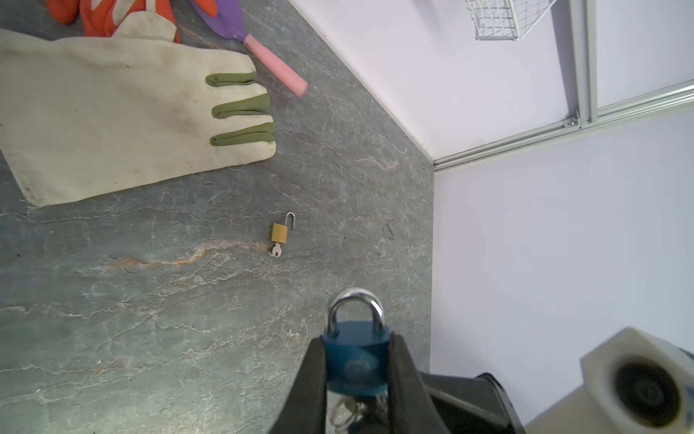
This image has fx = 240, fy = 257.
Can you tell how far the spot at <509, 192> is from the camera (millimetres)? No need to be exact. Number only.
693

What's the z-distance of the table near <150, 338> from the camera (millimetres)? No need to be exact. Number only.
242

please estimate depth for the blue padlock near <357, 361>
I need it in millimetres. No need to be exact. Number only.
83

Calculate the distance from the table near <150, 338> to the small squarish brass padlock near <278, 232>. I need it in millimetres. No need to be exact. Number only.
170

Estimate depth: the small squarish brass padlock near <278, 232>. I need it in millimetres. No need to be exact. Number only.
350

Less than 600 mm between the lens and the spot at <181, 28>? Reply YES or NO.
YES

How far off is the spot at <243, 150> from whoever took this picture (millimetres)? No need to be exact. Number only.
328

